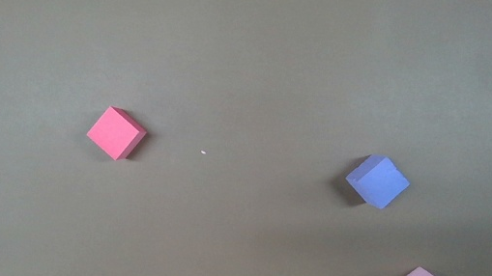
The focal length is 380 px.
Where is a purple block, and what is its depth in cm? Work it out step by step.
Location: (376, 179)
Endpoints: (362, 163), (394, 198)
Size in pixels = sqrt((394 - 362)^2 + (198 - 163)^2) = 47 px
Actual size ≈ 7.4 cm
Distance from the camera = focal length * actual size / size in pixels = 380 * 7.4 / 47 = 59.8 cm
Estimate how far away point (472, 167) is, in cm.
63.4
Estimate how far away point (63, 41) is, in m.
0.625
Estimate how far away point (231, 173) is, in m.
0.643
